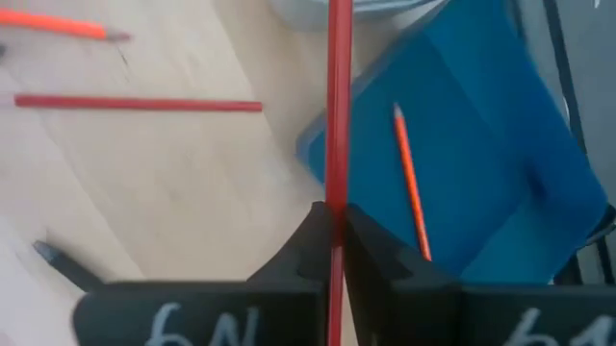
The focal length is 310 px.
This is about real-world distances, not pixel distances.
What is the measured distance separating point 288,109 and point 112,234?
16.8 cm

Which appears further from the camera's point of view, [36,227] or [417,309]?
[36,227]

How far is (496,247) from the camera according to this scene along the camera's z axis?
0.335 metres

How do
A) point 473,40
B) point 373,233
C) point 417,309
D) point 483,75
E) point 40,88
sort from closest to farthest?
point 417,309
point 373,233
point 40,88
point 473,40
point 483,75

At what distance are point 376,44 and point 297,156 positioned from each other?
12.2cm

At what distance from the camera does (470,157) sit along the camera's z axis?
319 millimetres

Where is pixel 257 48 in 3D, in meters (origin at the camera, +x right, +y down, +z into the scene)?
(-0.040, -0.099, 0.248)

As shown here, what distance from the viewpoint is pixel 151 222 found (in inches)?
9.46

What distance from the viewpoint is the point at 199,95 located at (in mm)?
239

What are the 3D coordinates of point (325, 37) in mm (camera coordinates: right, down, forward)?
(15, -115, 266)

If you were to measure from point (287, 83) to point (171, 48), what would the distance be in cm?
9.0

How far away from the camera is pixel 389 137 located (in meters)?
0.289

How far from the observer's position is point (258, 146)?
25.7 centimetres

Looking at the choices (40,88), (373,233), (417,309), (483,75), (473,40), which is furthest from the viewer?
(483,75)

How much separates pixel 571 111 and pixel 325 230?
0.414 m

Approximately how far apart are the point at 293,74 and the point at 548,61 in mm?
286

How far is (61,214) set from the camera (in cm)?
22.2

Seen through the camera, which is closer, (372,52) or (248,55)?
(248,55)

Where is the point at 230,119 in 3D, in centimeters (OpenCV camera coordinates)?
(-6.2, -4.2, 24.8)

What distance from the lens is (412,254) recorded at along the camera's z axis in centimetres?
6.8

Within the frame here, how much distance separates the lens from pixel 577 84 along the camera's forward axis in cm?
35.1

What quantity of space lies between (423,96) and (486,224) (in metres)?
0.159

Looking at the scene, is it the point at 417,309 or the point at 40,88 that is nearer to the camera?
the point at 417,309
